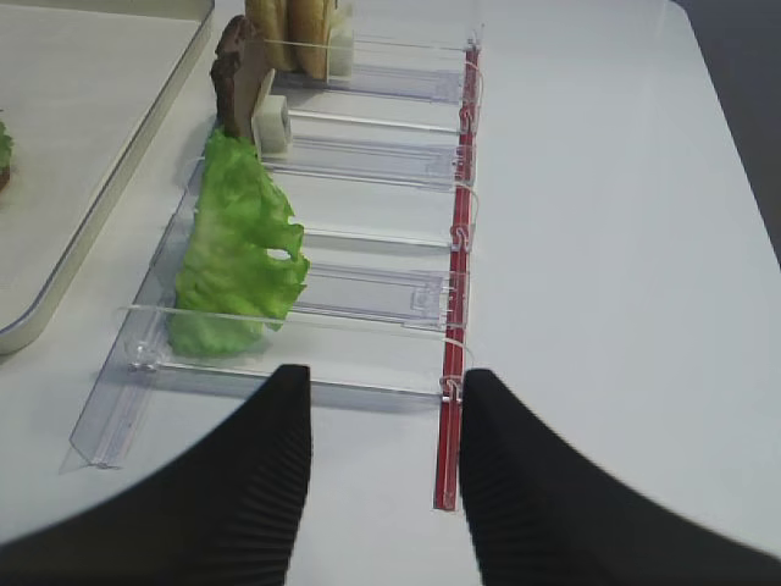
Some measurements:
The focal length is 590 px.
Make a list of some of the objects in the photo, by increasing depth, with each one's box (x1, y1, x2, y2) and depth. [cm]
green lettuce leaf: [168, 129, 310, 356]; 29.8 cm
green lettuce leaf: [0, 121, 13, 171]; 38.9 cm
bread slice: [245, 0, 298, 71]; 41.5 cm
bread slice: [288, 0, 336, 79]; 41.7 cm
white tray: [0, 0, 214, 354]; 46.9 cm

